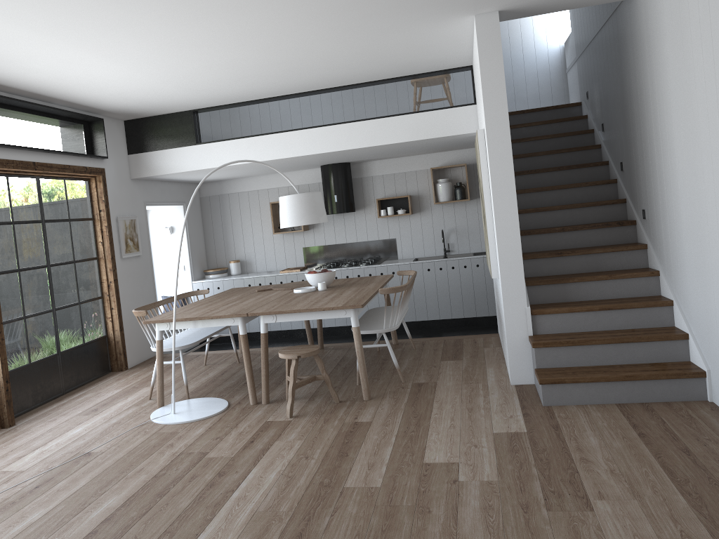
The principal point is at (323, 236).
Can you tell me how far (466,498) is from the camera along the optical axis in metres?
3.03

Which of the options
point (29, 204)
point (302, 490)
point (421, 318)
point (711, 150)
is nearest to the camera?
point (302, 490)

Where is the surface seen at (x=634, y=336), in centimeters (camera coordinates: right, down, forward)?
(217, 70, 433)

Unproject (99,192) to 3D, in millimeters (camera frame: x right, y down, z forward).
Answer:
(-2461, -478, 6803)

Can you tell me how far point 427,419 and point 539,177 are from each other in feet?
10.1

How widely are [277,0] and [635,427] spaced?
341 cm

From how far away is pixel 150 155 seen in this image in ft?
24.0

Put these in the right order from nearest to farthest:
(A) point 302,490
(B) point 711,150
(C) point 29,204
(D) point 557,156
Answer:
(A) point 302,490 < (B) point 711,150 < (C) point 29,204 < (D) point 557,156

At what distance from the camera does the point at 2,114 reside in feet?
18.3

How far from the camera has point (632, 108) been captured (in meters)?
5.12

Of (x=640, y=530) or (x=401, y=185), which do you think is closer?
(x=640, y=530)

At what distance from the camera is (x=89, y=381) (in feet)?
21.2

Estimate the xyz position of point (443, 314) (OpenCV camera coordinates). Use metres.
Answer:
(1.54, 1.00, 7.95)

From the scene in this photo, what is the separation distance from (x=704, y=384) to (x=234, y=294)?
419 cm

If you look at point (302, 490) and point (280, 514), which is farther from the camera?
point (302, 490)

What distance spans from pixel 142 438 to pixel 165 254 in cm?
457

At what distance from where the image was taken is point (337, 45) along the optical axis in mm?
5141

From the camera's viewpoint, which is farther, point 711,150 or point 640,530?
point 711,150

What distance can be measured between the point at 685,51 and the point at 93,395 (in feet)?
18.3

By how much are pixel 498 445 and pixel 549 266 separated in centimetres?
205

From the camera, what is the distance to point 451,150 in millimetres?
8341

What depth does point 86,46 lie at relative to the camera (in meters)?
4.44

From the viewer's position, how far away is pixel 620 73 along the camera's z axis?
5402 millimetres
